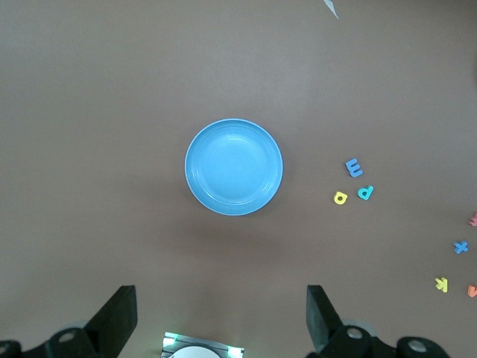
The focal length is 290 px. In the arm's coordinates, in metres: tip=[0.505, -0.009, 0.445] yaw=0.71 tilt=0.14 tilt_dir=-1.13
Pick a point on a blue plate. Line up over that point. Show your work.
Blue plate: at (234, 163)
Spot straight below the gripper: (243, 164)
Offset right in the picture ≈ -0.019 m
Offset up in the picture ≈ 0.001 m
Picture right, in the arm's axes = (cos(yaw), sin(yaw)) = (cos(0.71), sin(0.71)) = (0.758, 0.652)
Picture up, in the arm's axes = (-sin(yaw), cos(yaw)) = (-0.652, 0.758)
Move = offset right · picture right + offset up · picture up = -0.019 · (0.758, 0.652) + 0.001 · (-0.652, 0.758) = (-0.015, -0.012) m
New position = tip + move = (0.505, -0.009) + (-0.015, -0.012) = (0.490, -0.021) m
Length of the move = √((-0.015)² + (-0.012)²) = 0.019 m
Lined up before moving (within 0.02 m)? 0.019 < 0.02, so yes
